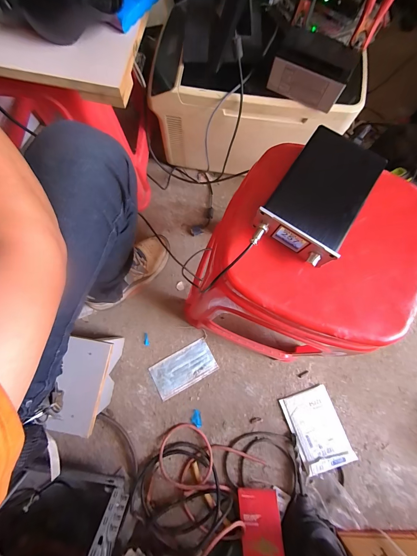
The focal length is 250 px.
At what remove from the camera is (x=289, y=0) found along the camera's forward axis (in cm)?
51.0

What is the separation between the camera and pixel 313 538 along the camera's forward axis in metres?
0.556

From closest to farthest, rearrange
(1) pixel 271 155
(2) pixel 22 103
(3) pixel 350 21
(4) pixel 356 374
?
1. (1) pixel 271 155
2. (2) pixel 22 103
3. (3) pixel 350 21
4. (4) pixel 356 374

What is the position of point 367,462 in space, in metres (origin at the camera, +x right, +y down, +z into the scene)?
(0.403, 0.463, 0.679)

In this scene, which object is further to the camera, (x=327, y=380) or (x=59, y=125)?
(x=327, y=380)

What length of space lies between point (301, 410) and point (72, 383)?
0.559 meters

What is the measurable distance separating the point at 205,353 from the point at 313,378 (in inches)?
12.00

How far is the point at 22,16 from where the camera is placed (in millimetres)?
300

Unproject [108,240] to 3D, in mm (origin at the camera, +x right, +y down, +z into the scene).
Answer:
(-140, -54, 335)

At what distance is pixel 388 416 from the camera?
0.706 m

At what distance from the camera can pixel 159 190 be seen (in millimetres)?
784

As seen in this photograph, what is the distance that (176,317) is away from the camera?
715mm

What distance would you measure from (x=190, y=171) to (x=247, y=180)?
0.523 meters

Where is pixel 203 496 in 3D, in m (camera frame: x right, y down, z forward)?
(-0.015, 0.522, 0.633)

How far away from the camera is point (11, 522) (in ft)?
1.846

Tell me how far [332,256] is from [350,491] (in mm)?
691

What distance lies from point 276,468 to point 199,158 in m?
0.860

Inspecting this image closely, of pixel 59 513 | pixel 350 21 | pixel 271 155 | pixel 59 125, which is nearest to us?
pixel 59 125

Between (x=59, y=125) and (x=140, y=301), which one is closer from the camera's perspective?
(x=59, y=125)

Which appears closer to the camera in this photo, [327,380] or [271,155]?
[271,155]

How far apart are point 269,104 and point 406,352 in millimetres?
759

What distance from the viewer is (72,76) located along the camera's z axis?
0.322 meters

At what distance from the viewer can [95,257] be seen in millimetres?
323
